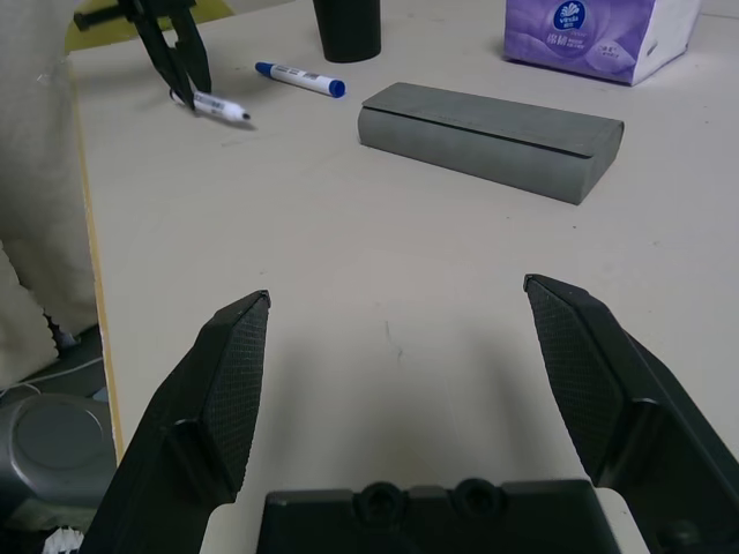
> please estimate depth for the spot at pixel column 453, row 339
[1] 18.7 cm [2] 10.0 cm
1
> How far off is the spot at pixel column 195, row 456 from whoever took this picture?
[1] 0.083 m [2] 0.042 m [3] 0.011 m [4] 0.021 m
1
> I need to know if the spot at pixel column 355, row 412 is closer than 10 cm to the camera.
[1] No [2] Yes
1
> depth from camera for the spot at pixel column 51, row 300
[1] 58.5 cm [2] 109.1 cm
2
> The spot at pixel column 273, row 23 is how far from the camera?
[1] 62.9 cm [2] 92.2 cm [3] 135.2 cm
1
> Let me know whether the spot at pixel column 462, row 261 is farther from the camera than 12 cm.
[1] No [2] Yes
2
